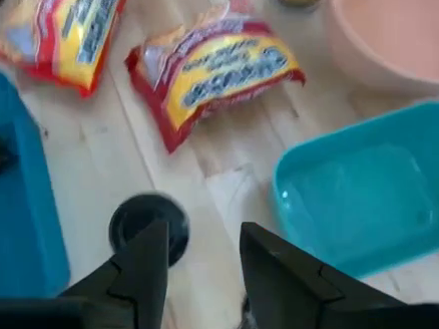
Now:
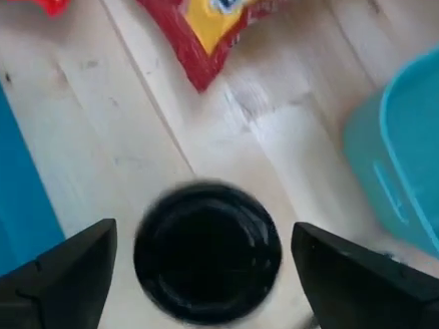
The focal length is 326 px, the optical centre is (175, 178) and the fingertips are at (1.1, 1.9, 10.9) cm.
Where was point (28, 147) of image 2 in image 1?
[51, 180]
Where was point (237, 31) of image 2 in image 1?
[194, 118]
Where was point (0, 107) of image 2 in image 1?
[39, 151]
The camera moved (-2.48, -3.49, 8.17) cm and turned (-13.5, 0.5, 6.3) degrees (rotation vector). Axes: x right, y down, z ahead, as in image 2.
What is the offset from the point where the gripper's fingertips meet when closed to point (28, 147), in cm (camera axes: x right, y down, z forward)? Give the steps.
In image 1: (51, 180)
Lens distortion: small
Without the rotation = (51, 180) rotated by (13.5, -0.5, -6.3) degrees = (42, 116)
Parallax in y = 116 - 147 = -31 px
Pixels from centre = 116 - 178 = -62 px
Depth = (focal length * move down - pixels from centre * move ahead) / parallax = (326 * (-3.49) - (-62) * 8.17) / (-31) = (-1137.74 - (-506.54)) / (-31) = -631.2 / (-31) = 20.4 cm
Right of the camera = (x - centre x) * depth / focal length = (28 - 175) * 20.4 / 326 = -9.2 cm
Down from the camera = (y - centre y) * depth / focal length = (147 - 178) * 20.4 / 326 = -1.9 cm
From the fingertips = (right, down, depth) - fingertips = (-9.2, -1.9, 20.4) - (1.1, 1.9, 10.9) = (-10.3, -3.8, 9.5) cm
Between the fingers? no
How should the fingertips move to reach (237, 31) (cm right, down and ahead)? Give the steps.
In image 1: (194, 118)
Lens distortion: small
Without the rotation = (194, 118) rotated by (13.5, -0.5, -6.3) degrees = (181, 32)
Parallax in x = 181 - 237 = -56 px
Pixels from centre = 181 - 175 = 6 px
Depth = (focal length * move right - pixels from centre * move ahead) / parallax = (326 * (-2.48) - 6 * 8.17) / (-56) = (-808.48 - 49.02) / (-56) = -857.5 / (-56) = 15.3 cm
Right of the camera = (x - centre x) * depth / focal length = (237 - 175) * 15.3 / 326 = 2.9 cm
Down from the camera = (y - centre y) * depth / focal length = (31 - 178) * 15.3 / 326 = -6.9 cm
From the fingertips = (right, down, depth) - fingertips = (2.9, -6.9, 15.3) - (1.1, 1.9, 10.9) = (1.8, -8.8, 4.4) cm
Between the fingers? no
